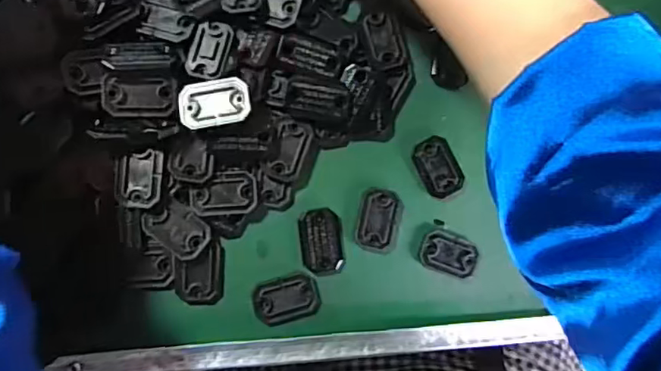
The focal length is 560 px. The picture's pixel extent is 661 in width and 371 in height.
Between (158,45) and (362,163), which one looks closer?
(158,45)

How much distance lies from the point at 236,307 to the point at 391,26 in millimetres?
212

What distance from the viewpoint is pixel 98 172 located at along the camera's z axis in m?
0.35

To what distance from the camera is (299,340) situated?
0.38 meters

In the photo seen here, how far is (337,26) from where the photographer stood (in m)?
0.37

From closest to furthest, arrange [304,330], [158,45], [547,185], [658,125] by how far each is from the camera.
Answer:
[658,125] < [547,185] < [158,45] < [304,330]

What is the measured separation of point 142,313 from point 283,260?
0.10m

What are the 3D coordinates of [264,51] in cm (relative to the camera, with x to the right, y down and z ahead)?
(-4.1, -8.5, 35.6)

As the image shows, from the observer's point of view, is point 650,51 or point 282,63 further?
point 282,63

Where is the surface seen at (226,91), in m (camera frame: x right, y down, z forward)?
(-0.063, -0.057, 0.343)

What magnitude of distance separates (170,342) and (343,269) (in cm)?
12.0

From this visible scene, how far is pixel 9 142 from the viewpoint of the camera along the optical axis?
32.8 cm

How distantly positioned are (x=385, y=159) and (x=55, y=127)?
0.21 metres

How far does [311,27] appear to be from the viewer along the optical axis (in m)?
0.37

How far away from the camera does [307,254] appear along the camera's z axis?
0.38 meters

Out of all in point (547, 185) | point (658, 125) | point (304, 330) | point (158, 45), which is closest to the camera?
point (658, 125)

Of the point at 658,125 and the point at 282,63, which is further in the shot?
the point at 282,63

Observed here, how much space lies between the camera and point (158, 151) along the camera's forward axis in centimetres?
34.6

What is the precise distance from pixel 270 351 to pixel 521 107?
0.732 feet

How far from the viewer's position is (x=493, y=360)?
0.48 m

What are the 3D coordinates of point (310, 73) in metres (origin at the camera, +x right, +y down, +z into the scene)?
(-0.013, -0.071, 0.361)

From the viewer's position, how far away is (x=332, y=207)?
0.38 meters

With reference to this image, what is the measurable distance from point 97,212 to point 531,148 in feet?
0.84
